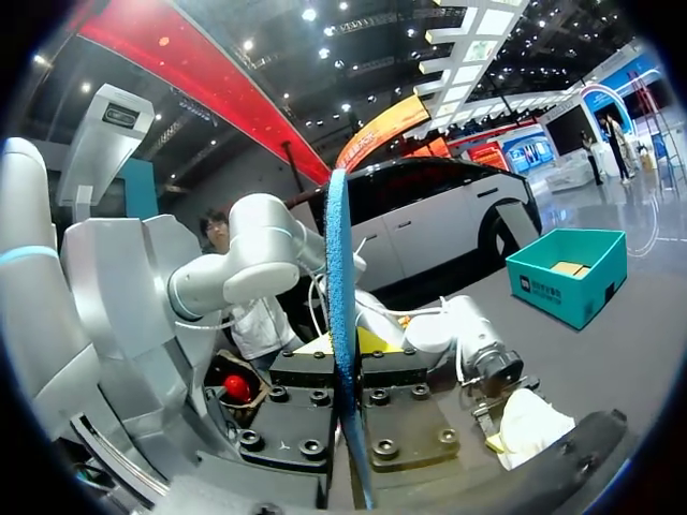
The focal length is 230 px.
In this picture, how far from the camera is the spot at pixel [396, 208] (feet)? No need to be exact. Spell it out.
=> nine feet
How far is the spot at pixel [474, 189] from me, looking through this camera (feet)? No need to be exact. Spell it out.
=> eight feet
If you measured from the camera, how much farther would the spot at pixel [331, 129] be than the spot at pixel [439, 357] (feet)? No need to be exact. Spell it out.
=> twenty-one feet
